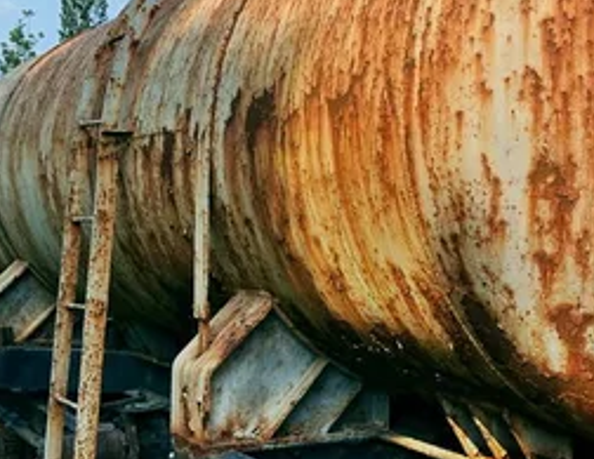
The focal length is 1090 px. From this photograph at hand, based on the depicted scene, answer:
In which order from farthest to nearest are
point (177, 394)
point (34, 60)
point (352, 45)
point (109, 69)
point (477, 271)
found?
1. point (34, 60)
2. point (109, 69)
3. point (177, 394)
4. point (352, 45)
5. point (477, 271)

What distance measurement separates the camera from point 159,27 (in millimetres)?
5032

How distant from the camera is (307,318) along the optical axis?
372 cm

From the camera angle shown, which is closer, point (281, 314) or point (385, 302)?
point (385, 302)

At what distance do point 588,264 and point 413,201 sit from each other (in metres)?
0.48

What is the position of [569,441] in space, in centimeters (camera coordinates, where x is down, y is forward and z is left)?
(61, 313, -78)

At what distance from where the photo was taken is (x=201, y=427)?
146 inches

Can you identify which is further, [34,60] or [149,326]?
[34,60]

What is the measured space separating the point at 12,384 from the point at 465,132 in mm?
4695

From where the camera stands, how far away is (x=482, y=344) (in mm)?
2773

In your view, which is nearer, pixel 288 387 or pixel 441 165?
pixel 441 165

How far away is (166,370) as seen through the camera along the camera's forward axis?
19.2 ft

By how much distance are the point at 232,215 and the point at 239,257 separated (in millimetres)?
158

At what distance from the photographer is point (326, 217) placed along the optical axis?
3268 mm

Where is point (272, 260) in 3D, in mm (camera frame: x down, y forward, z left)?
(100, 3711, 79)

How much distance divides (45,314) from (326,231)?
4046 mm

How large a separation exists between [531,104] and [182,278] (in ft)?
7.85

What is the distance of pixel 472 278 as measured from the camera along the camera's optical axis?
2.64 metres

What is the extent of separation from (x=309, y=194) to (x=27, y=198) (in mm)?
3646

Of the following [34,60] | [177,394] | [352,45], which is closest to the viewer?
[352,45]

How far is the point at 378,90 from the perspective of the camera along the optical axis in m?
2.90

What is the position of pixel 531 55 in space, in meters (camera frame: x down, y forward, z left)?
(-0.41, 2.50, -0.55)

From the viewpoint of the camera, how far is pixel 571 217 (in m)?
2.51
